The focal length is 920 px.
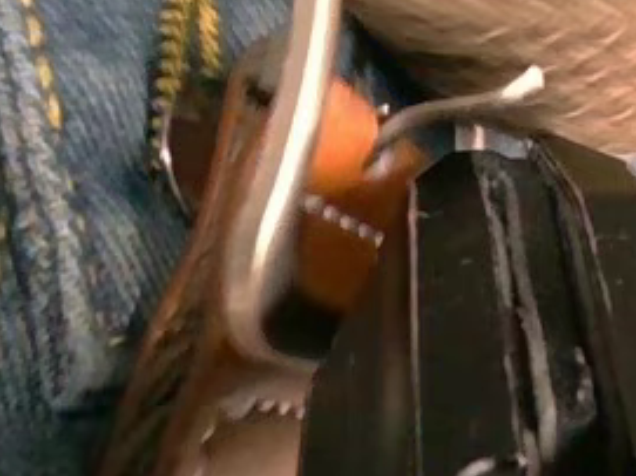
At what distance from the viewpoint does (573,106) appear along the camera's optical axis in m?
0.091

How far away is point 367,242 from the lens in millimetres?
85

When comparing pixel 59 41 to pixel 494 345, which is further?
pixel 59 41

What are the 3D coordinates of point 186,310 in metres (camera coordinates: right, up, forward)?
(-0.012, -0.006, 0.087)

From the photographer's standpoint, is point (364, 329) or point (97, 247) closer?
point (364, 329)

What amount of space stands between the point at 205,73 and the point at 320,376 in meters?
0.042

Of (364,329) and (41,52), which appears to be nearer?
(364,329)

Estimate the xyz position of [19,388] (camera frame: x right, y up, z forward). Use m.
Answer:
(-0.026, -0.013, 0.088)

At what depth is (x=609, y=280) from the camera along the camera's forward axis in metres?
0.066

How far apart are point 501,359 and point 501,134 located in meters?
0.034

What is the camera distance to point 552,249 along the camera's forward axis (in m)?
0.073

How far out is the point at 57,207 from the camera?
0.292ft

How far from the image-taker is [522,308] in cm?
6.8

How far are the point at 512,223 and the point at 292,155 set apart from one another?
20mm

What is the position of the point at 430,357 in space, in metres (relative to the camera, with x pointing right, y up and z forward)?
(0.008, -0.008, 0.063)

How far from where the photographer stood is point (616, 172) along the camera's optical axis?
0.077m

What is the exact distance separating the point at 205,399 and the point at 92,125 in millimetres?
28

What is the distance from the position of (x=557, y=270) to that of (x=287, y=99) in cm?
2.8

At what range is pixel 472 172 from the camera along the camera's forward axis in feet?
0.265

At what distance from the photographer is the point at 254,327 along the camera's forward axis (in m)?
0.081

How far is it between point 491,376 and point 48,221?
0.046 m
